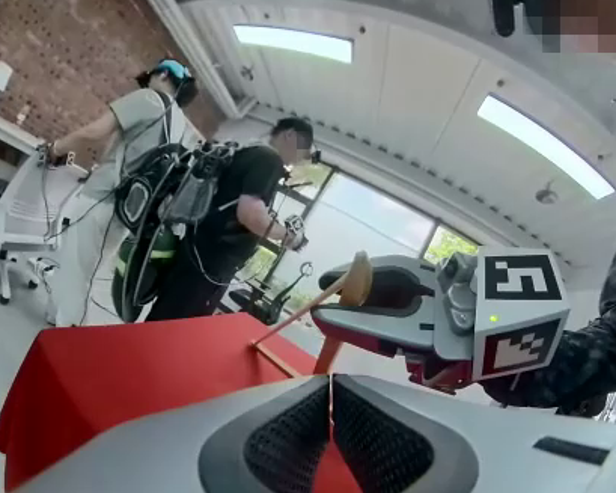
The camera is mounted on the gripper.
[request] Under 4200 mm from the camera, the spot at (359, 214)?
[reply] Yes.
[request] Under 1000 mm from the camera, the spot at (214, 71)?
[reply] No.
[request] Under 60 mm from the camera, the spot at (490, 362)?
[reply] No.
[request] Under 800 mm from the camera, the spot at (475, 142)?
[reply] No.
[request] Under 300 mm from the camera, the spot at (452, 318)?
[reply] Yes.
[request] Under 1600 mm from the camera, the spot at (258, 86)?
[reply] No.
